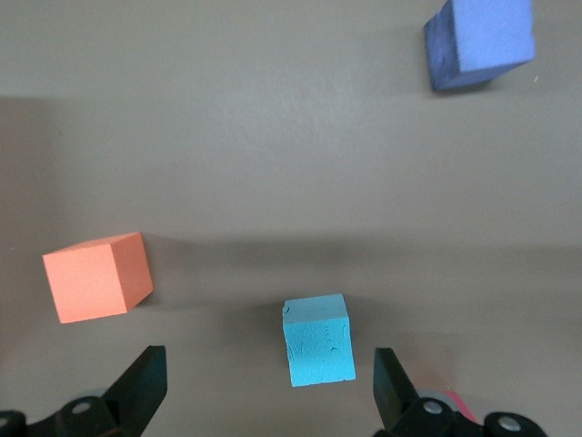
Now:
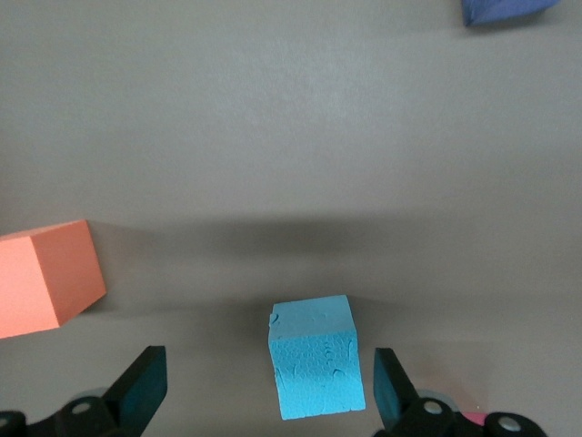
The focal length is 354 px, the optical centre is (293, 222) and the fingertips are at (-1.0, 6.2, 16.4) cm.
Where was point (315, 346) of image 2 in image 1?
[318, 329]
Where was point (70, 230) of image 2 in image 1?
[130, 240]
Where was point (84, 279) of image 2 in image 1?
[139, 278]
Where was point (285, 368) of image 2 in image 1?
[295, 345]
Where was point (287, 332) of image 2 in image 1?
[297, 319]
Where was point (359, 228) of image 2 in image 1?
[353, 242]
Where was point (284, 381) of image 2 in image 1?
[294, 356]
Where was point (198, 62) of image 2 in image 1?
[231, 114]
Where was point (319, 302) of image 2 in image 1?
[321, 299]
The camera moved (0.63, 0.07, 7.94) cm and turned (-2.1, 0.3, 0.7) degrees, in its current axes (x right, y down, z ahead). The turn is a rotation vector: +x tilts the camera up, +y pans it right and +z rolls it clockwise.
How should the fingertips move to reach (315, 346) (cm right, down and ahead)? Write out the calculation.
Same point in image 1: (318, 329)
Lens distortion: small
With the camera's turn undone = (318, 329) rotated by (2.1, -0.3, -0.7) degrees = (317, 315)
Shift in y = 315 − 346 = -31 px
Pixels from centre = 315 − 222 = 93 px
Depth = (focal length × move down − pixels from centre × move ahead) / shift = (354 × 0.07 − 93 × 7.94) / (-31) = (24.78 − 738.42) / (-31) = -713.64 / (-31) = 23.0 cm
Right of the camera = (x − centre x) × depth / focal length = (315 − 293) × 23.0 / 354 = 1.4 cm
Down from the camera = (y − centre y) × depth / focal length = (346 − 222) × 23.0 / 354 = 8.1 cm
Offset = (right, down, depth) − fingertips = (1.4, 8.1, 23.0) − (-1.0, 6.2, 16.4) = (2.4, 1.9, 6.6) cm
Between the fingers? no
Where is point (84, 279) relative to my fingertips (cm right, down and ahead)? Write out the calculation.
Same point in image 1: (139, 278)
Lens distortion: small
With the camera's turn undone = (139, 278) rotated by (2.1, -0.3, -0.7) degrees = (138, 267)
Shift in x = 138 − 84 = 54 px
Pixels from centre = 138 − 293 = -155 px
Depth = (focal length × move right − pixels from centre × move ahead) / shift = (354 × 0.63 − (-155) × 7.94) / 54 = (223.02 − (-1230.7)) / 54 = 1453.72 / 54 = 26.9 cm
Right of the camera ≈ -16.1 cm
Down from the camera ≈ 4.3 cm
Offset = (right, down, depth) − fingertips = (-16.1, 4.3, 26.9) − (-1.0, 6.2, 16.4) = (-15.1, -1.9, 10.5) cm
Between the fingers? no
